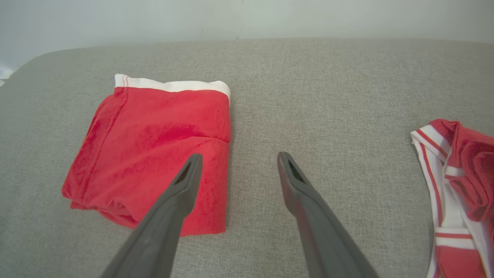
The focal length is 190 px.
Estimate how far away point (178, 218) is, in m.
0.077
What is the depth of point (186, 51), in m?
0.334
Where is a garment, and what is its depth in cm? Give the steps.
Location: (160, 122)
Edge pixels: (80, 150), (227, 160)
Apparent size = √((227 − 80)² + (160 − 150)²) = 147 px
Actual size ≈ 15.7 cm
Depth = focal length × actual size ÷ apparent size = 190 × 15.7 ÷ 147 = 20.3 cm
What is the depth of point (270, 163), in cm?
21.0
